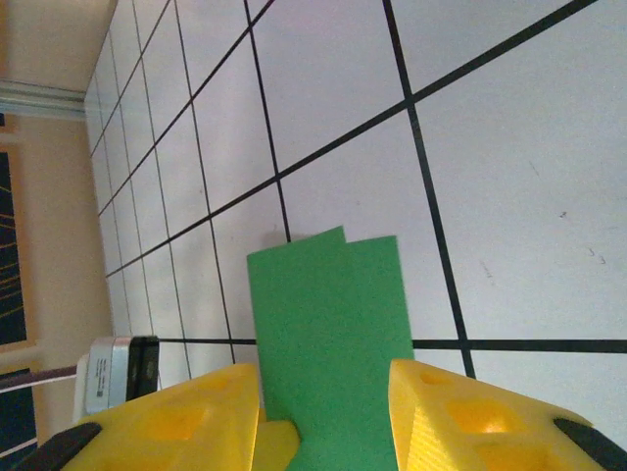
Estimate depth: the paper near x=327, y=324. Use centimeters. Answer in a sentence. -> The paper near x=327, y=324 lies at roughly 21.0 cm from the camera.
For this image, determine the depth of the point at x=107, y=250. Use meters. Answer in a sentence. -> From the viewpoint of this photo, the point at x=107, y=250 is 0.604 m away.
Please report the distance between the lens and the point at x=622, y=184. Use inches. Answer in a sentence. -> In this image, the depth of the point at x=622, y=184 is roughly 4.3 in.
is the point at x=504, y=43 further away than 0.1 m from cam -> yes
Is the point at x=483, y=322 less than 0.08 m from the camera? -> no
